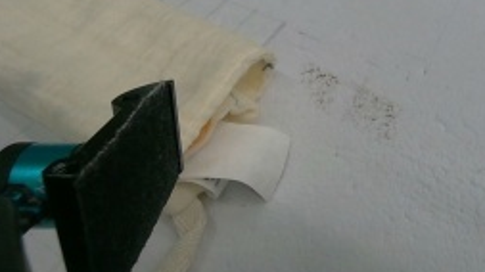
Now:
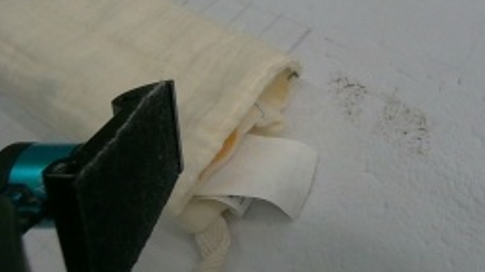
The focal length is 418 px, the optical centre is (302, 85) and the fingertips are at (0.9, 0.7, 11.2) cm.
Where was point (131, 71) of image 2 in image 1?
[115, 67]
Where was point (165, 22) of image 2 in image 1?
[146, 18]
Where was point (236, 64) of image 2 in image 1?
[213, 57]
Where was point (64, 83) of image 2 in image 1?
[49, 76]
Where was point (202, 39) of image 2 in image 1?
[180, 35]
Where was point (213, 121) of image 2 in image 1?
[191, 111]
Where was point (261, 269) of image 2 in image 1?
[236, 246]
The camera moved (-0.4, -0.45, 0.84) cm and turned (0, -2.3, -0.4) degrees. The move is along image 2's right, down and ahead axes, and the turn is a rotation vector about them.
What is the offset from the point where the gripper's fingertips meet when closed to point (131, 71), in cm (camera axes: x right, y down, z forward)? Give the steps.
Same point in image 1: (115, 67)
Lens distortion: small
With the camera's turn undone = (115, 67) rotated by (0, 2.3, 0.4) degrees = (135, 66)
Disparity in y = 66 − 71 = -5 px, too small to triangulate
Depth ≈ 16.5 cm
Right of the camera = (x − centre x) × depth / focal length = (131 − 302) × 16.5 / 418 = -6.8 cm
Down from the camera = (y − centre y) × depth / focal length = (71 − 85) × 16.5 / 418 = -0.6 cm
From the fingertips = (right, down, depth) − fingertips = (-6.8, -0.6, 16.5) − (0.9, 0.7, 11.2) = (-7.7, -1.3, 5.3) cm
Would the fingertips close on that exact spot? no
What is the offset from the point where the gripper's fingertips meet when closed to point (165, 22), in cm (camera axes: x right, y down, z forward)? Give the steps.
Same point in image 1: (146, 18)
Lens distortion: small
With the camera's turn undone = (146, 18) rotated by (0, 2.3, 0.4) degrees = (165, 18)
Disparity in y = 18 − 22 = -4 px, too small to triangulate
Depth ≈ 18.5 cm
Right of the camera = (x − centre x) × depth / focal length = (165 − 302) × 18.5 / 418 = -6.1 cm
Down from the camera = (y − centre y) × depth / focal length = (22 − 85) × 18.5 / 418 = -2.8 cm
From the fingertips = (right, down, depth) − fingertips = (-6.1, -2.8, 18.5) − (0.9, 0.7, 11.2) = (-7.0, -3.5, 7.3) cm
Would the fingertips close on that exact spot? no
